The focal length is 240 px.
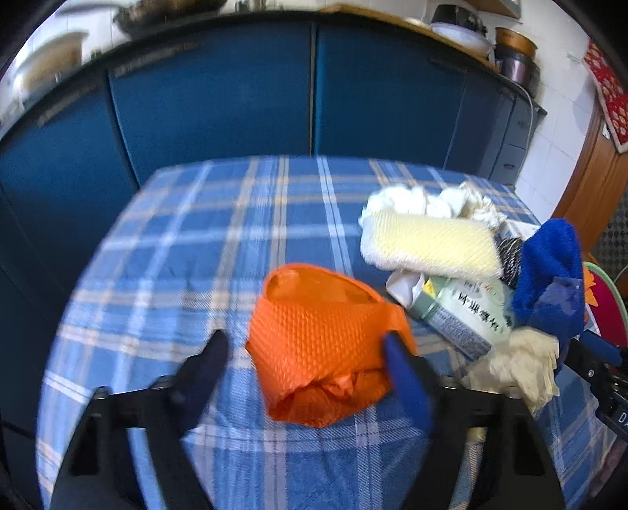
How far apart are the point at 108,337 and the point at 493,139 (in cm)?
114.1

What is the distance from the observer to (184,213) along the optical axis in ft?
0.73

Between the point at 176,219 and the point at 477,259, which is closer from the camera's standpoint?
the point at 477,259

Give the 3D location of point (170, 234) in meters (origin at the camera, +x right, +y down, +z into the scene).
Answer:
(-0.131, -0.032, 0.202)

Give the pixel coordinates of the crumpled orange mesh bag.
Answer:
[322, 345]

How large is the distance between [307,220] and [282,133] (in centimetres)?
32.6

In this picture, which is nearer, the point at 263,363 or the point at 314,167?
the point at 263,363

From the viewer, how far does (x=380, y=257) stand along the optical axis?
0.442 ft

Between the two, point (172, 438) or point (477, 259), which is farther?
point (477, 259)

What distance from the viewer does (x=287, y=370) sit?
0.09 metres

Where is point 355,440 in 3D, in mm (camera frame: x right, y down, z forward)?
(24, 89, 99)

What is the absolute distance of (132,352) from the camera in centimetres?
12.5

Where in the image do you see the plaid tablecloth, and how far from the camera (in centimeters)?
(196, 251), 18.6 centimeters

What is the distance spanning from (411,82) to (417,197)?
483 millimetres

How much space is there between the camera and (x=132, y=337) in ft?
0.43

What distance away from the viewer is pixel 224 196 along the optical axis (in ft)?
0.78

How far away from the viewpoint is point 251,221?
0.686ft

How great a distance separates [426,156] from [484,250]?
2.099 feet

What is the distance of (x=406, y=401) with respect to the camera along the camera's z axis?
0.08m
